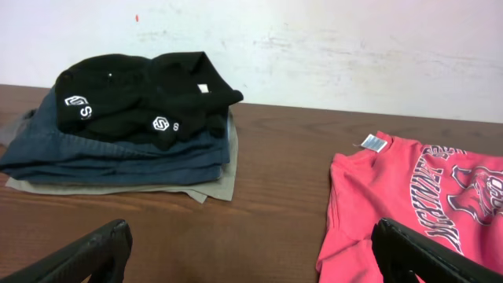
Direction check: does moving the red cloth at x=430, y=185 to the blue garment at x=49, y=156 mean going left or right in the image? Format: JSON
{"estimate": "left"}
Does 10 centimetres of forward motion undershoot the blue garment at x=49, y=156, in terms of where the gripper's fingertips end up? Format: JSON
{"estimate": true}
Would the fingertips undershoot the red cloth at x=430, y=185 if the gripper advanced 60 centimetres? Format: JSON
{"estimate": false}
